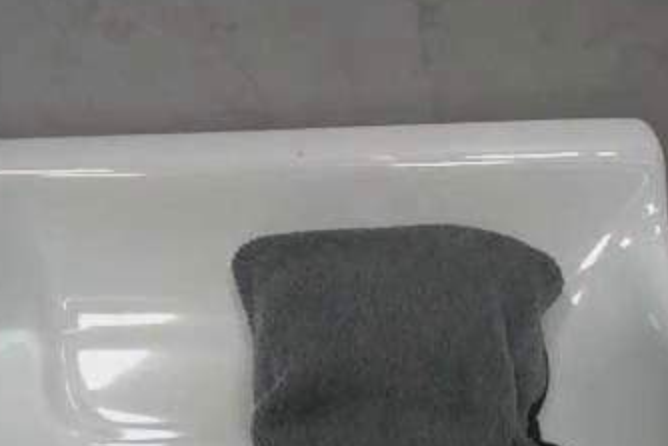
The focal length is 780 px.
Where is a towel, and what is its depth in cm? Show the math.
Location: (397, 335)
Edge pixels: (252, 386), (546, 386)
Span in pixels = 546 - 252 = 294 px
Actual span ≈ 8.4 cm
Depth = focal length * actual span / span in pixels = 780 * 8.4 / 294 = 22.3 cm
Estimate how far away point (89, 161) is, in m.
0.255
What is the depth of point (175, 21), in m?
0.249
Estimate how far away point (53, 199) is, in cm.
25.6
